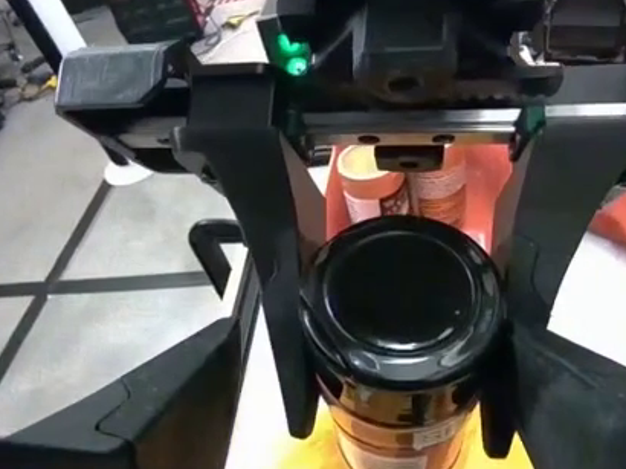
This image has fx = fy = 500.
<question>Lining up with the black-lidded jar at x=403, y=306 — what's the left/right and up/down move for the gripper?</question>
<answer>0.2 inches right, 0.3 inches up</answer>
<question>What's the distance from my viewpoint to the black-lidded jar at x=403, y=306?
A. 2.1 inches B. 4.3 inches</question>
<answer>B.</answer>
